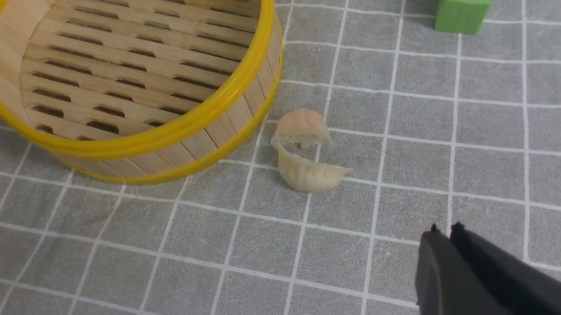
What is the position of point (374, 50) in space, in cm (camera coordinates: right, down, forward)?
(7.3, -9.7, 34.0)

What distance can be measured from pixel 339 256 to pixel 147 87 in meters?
0.20

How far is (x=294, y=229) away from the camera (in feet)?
0.94

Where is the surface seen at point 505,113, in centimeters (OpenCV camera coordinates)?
(16.2, -3.9, 29.9)

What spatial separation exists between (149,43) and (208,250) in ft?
0.60

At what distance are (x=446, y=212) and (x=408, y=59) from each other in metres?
0.13

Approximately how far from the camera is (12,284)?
29.6 cm

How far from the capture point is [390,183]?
29.0cm

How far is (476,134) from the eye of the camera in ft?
0.97

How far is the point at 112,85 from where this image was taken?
326 millimetres

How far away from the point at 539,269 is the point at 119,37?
365 mm

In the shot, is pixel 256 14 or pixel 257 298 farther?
pixel 256 14

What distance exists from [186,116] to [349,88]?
0.14 m

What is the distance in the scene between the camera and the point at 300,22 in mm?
362

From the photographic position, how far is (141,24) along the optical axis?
0.35 meters

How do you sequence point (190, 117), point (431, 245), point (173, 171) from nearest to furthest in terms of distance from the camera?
point (431, 245) < point (190, 117) < point (173, 171)

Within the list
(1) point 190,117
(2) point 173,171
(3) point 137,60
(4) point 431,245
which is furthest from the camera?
(3) point 137,60

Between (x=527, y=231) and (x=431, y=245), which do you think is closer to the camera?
(x=431, y=245)

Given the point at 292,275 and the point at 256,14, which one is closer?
the point at 292,275

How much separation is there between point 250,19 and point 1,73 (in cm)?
19.8

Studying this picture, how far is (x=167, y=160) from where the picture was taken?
0.28m

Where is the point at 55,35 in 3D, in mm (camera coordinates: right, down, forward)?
(-204, -114, 350)

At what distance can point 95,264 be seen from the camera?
29.3 cm
